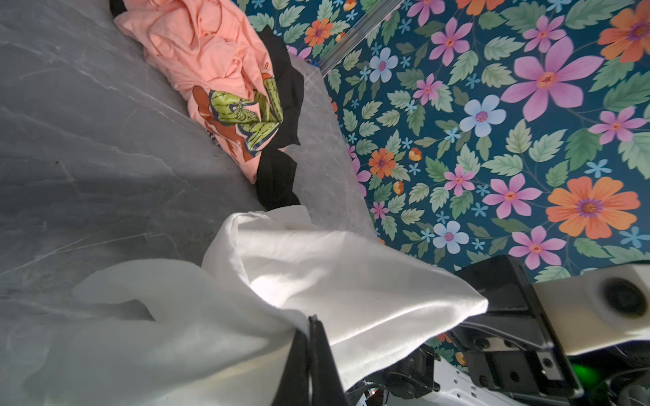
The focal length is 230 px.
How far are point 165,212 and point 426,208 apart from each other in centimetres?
64.0

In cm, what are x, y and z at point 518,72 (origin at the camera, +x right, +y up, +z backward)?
(44.7, 27.0, -49.1)

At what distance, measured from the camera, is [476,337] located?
0.654 feet

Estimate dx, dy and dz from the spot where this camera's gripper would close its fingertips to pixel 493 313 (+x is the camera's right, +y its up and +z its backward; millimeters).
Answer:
(145, -29, -85)

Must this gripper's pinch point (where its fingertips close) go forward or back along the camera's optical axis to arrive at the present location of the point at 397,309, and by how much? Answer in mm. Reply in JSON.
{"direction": "forward", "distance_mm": 64}

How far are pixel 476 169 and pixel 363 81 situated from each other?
411 millimetres

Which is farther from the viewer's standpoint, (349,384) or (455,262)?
(455,262)

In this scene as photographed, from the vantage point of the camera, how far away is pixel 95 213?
0.875 ft

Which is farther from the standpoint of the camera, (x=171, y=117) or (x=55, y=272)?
(x=171, y=117)

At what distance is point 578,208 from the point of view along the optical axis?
1.523ft

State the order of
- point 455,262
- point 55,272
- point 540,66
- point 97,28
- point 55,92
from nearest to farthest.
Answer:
point 55,272 → point 55,92 → point 97,28 → point 540,66 → point 455,262

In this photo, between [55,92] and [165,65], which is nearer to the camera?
[55,92]

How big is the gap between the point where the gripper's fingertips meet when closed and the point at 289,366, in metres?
0.025

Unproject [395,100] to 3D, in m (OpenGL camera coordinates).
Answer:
(0.244, 0.289, -0.669)

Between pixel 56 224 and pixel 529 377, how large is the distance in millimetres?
467

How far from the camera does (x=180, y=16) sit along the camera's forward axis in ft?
1.053

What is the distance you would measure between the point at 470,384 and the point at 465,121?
0.528 m

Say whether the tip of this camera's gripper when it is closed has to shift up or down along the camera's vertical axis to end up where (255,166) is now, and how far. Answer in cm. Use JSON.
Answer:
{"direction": "up", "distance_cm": 11.6}

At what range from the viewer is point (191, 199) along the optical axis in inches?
13.66

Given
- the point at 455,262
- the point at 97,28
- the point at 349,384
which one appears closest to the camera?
the point at 349,384

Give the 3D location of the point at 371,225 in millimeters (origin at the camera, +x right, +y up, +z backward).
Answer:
(180, -57, -697)

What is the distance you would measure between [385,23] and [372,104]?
203 mm

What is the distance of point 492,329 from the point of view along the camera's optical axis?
173 millimetres

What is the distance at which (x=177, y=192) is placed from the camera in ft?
1.102

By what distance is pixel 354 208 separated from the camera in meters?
0.660

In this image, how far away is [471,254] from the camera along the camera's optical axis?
0.605 metres
